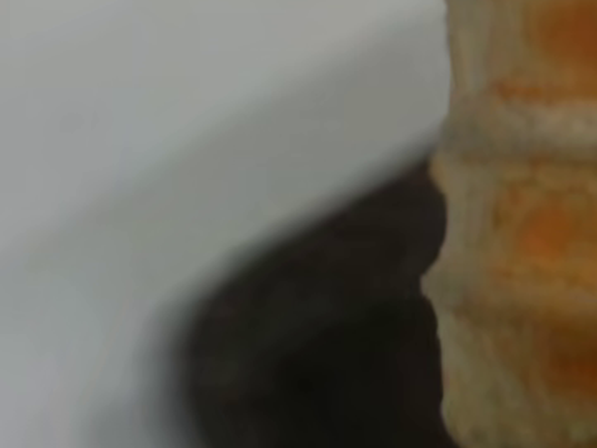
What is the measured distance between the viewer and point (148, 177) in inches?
16.81

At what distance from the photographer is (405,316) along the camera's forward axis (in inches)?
16.49

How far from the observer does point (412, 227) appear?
16.90 inches

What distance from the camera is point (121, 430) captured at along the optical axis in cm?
39.8

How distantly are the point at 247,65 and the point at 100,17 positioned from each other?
67 millimetres

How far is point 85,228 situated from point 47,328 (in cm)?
4.4

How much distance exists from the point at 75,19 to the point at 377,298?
0.582 ft

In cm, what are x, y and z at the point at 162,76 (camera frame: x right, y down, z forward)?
(-5.8, -6.3, 43.8)

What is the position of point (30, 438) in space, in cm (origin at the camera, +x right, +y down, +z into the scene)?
(-10.6, 8.5, 39.4)

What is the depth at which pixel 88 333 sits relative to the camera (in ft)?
1.337

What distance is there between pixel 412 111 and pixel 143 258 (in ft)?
0.434

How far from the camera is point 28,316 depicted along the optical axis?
408 millimetres

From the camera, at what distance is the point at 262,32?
17.60 inches

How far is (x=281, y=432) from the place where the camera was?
0.403 m

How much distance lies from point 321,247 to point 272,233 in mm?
22

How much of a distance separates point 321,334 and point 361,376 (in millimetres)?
23

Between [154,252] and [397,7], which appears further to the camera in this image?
[397,7]

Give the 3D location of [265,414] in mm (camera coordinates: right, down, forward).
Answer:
(-13, 77, 404)

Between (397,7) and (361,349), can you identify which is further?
(397,7)

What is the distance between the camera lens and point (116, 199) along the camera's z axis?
1.390ft
